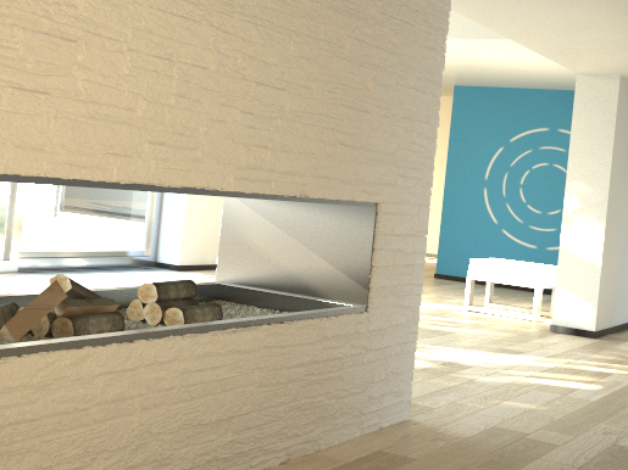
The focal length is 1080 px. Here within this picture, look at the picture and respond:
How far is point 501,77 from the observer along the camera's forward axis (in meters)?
11.1

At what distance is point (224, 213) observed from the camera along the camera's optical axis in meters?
4.38

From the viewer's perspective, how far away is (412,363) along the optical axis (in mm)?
4522

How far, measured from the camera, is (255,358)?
338 centimetres

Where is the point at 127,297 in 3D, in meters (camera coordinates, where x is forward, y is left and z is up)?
(3.82, 0.66, -0.22)

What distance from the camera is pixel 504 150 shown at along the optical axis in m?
12.1

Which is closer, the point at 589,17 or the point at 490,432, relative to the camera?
the point at 490,432

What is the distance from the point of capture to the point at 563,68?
9969mm

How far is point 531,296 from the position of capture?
447 inches

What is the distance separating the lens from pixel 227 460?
3305 millimetres

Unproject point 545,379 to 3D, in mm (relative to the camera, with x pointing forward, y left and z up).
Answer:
(6027, -1246, -776)

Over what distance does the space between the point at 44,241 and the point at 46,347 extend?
20.9ft

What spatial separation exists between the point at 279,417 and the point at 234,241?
100cm

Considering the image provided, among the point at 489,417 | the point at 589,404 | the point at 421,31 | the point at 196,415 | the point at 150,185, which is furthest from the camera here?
the point at 589,404

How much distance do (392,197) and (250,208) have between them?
0.58 m

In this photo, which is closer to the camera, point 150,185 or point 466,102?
point 150,185

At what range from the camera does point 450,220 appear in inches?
486

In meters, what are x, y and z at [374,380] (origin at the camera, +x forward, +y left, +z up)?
(4.20, -0.23, -0.55)

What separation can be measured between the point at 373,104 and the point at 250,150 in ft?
2.79

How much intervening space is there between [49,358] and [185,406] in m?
0.63

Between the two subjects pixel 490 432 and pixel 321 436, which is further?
pixel 490 432

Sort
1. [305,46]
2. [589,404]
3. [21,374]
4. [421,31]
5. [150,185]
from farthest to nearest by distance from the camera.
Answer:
[589,404], [421,31], [305,46], [150,185], [21,374]

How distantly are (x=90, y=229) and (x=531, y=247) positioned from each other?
505cm
